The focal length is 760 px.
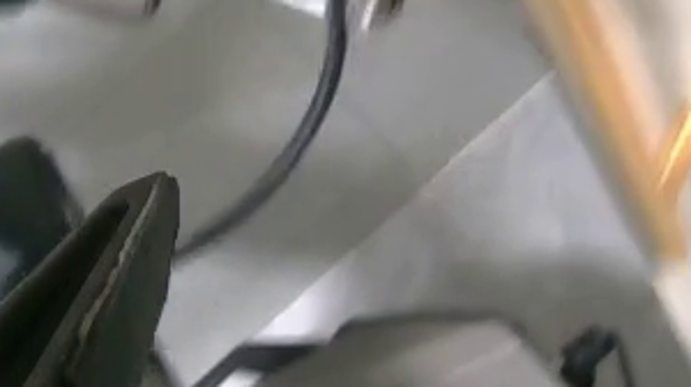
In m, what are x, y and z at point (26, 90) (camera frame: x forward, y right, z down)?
(0.675, -0.272, -0.088)

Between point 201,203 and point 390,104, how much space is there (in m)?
0.238

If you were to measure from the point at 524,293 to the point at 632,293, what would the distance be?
122 mm

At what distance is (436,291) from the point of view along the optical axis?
0.916 metres

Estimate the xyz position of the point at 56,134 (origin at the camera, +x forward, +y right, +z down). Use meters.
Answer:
(0.714, -0.262, -0.053)

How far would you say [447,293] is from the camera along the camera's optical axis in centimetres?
90.5

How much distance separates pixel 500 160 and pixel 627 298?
240 mm

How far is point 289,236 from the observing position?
944 millimetres

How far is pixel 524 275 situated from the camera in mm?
852

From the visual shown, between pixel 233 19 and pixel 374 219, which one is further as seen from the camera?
pixel 374 219

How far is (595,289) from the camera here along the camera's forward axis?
0.799 m

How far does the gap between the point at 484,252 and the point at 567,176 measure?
0.133 metres

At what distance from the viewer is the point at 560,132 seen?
898 millimetres

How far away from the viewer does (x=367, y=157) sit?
908 millimetres

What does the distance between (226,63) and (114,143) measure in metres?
0.133

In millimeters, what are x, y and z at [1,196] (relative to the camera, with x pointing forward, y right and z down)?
(553, -241, 3)

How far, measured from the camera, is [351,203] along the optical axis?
94.8 cm

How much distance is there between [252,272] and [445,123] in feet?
0.997

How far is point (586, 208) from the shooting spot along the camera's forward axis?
0.841 m
